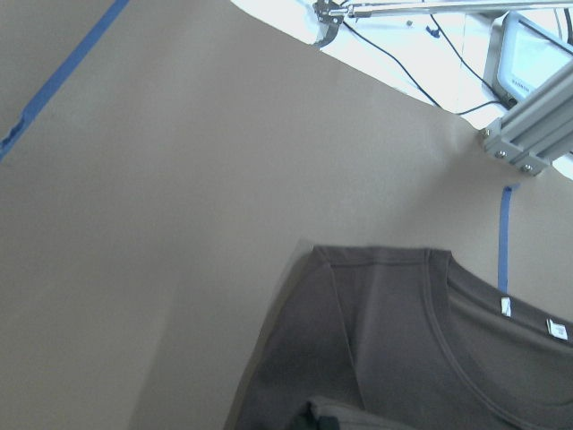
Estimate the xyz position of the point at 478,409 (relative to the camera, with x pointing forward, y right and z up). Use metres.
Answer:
(0.307, 0.142, -0.142)

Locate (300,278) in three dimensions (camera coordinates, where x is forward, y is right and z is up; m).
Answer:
(0.305, 0.010, -0.045)

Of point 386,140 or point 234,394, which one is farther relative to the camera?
point 386,140

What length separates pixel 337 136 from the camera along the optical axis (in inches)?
14.80

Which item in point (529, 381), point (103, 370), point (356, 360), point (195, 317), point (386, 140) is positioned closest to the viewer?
point (103, 370)

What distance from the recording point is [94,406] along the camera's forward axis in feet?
0.76

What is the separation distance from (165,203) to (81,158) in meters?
0.07

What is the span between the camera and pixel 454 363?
31.6cm

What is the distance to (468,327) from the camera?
1.100ft

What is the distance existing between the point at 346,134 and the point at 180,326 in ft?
0.73

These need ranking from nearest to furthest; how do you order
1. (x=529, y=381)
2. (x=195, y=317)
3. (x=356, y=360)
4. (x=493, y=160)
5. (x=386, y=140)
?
(x=195, y=317), (x=356, y=360), (x=529, y=381), (x=386, y=140), (x=493, y=160)

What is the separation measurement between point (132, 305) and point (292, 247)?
0.12 m

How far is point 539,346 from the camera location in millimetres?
350

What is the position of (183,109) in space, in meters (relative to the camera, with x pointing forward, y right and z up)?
(0.334, -0.083, 0.086)

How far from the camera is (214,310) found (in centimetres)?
27.7

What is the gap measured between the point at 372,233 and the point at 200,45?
0.22m

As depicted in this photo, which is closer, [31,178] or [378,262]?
[31,178]

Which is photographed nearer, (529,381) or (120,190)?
(120,190)

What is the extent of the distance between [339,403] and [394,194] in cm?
18.2

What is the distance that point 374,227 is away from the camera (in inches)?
13.66

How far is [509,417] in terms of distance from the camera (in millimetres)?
312

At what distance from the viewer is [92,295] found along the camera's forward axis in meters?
0.26

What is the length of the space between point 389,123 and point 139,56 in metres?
0.23
